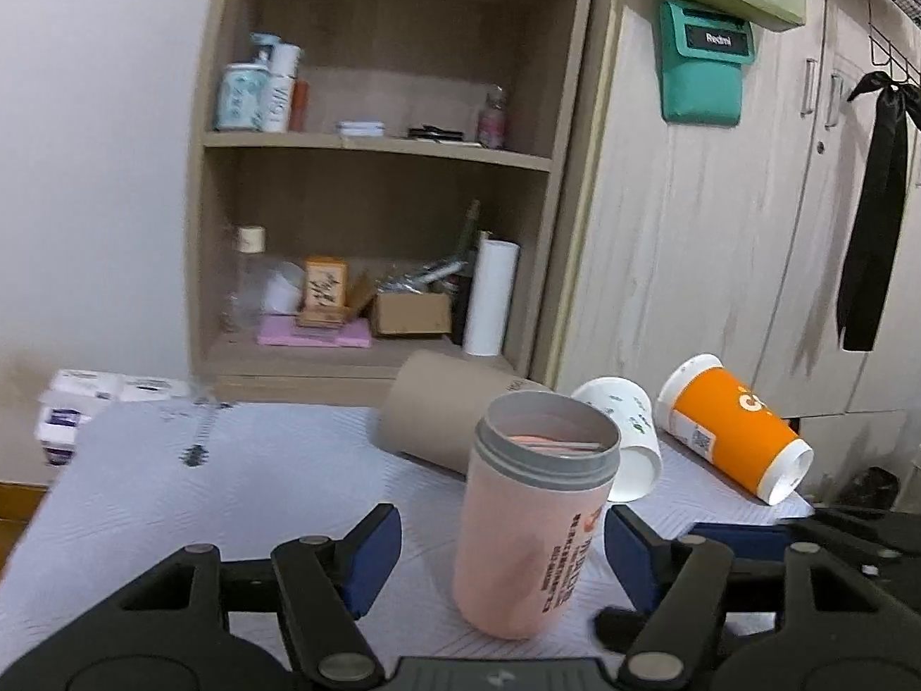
Q1. If this photo were flipped vertically, top to bottom, would the pink cup at pixel 543,463 be on the right or left side of the orange paper cup at pixel 703,406?
A1. left

Q2. Judging sizes from this photo as if everything were the same distance away, would you overestimate or underestimate the size of the pink cup at pixel 543,463 relative to the orange paper cup at pixel 703,406?
A2. overestimate

Q3. Is `depth(the pink cup at pixel 543,463) - depth(the orange paper cup at pixel 703,406)` negative or positive?
A3. negative

Q4. To approach the orange paper cup at pixel 703,406 from the side away from the pink cup at pixel 543,463, do I come in from the left or right, in the camera view?
A4. right

